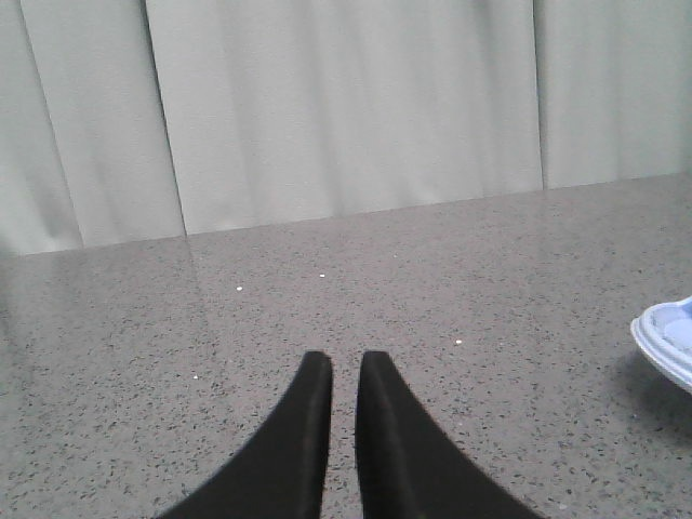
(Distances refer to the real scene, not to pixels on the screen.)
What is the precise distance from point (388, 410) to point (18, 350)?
1.307 ft

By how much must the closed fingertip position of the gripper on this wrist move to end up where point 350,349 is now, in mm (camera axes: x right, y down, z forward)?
(3, 38, 224)

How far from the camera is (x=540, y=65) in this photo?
606 mm

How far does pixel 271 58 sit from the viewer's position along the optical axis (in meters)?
0.574

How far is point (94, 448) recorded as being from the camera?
278 mm

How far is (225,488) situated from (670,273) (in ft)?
1.348

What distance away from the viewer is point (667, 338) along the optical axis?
237 millimetres

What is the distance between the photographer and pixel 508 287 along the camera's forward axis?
0.399 m

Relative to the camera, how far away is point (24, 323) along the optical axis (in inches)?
17.34

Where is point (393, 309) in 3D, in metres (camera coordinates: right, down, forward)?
(0.034, 0.052, 0.387)

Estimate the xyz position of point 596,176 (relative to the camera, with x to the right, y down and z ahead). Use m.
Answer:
(0.300, -0.073, 0.646)

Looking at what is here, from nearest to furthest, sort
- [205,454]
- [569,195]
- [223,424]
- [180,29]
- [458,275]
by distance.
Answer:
[205,454] → [223,424] → [458,275] → [180,29] → [569,195]

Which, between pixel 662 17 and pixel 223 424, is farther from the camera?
pixel 662 17

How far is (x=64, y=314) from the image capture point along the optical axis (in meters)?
0.450

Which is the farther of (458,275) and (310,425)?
(458,275)

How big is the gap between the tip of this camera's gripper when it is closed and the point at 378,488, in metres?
0.037

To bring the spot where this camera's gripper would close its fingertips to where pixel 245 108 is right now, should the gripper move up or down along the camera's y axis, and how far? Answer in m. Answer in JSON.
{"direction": "up", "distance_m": 0.174}

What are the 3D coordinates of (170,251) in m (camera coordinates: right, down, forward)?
(-0.190, 0.015, 0.574)

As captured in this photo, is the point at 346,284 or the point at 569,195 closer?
the point at 346,284

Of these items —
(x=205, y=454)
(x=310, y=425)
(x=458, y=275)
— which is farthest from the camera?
(x=458, y=275)

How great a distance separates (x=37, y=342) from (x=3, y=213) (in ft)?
0.931

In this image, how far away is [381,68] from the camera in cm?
60.1

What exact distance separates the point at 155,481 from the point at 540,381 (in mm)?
199

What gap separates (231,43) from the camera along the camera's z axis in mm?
560

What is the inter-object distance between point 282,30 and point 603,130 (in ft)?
1.270

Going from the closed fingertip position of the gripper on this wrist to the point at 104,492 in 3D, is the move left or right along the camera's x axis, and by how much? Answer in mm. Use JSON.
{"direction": "left", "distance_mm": 111}

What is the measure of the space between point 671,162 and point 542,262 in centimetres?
34.9
